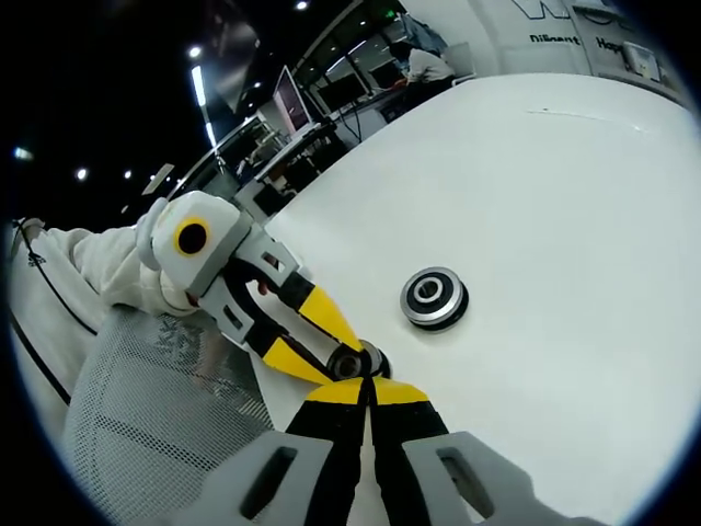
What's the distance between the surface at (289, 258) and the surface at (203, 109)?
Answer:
~178.5 inches
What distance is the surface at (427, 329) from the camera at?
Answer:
Depth: 5.5 inches.
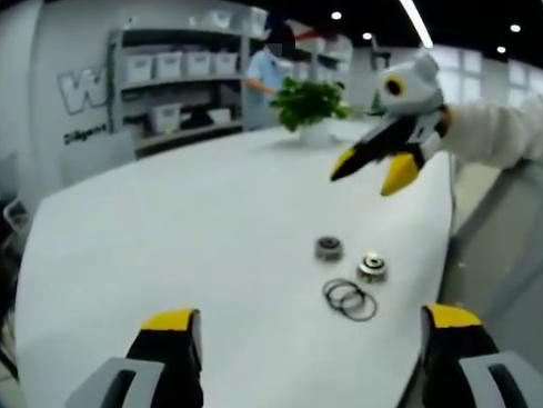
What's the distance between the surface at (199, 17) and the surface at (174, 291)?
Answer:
~107.3 inches
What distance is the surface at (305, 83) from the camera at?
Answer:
Depth: 35.2 inches.
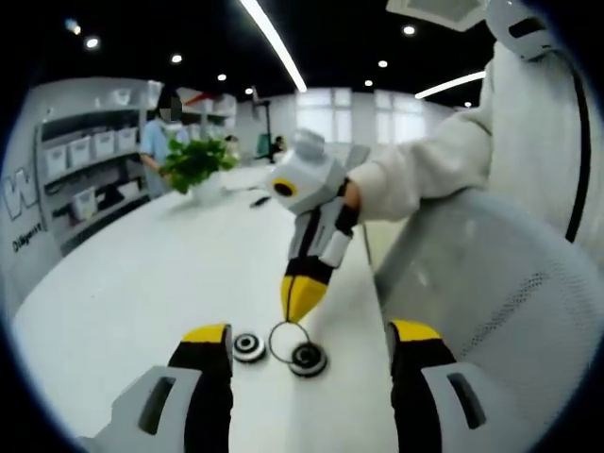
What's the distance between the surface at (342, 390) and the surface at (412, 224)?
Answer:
~10.0 inches
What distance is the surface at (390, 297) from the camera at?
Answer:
Depth: 11.5 inches.
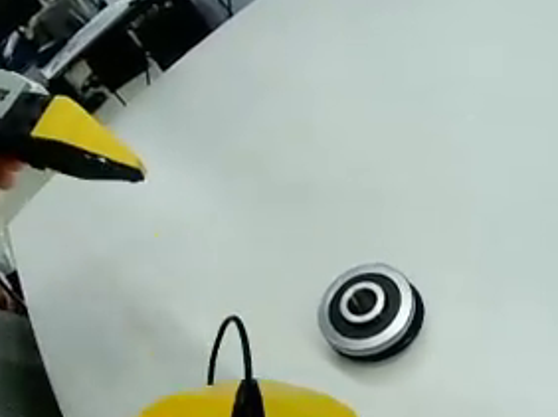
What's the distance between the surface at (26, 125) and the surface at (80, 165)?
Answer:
~1.2 inches
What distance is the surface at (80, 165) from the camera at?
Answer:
Depth: 5.5 inches.
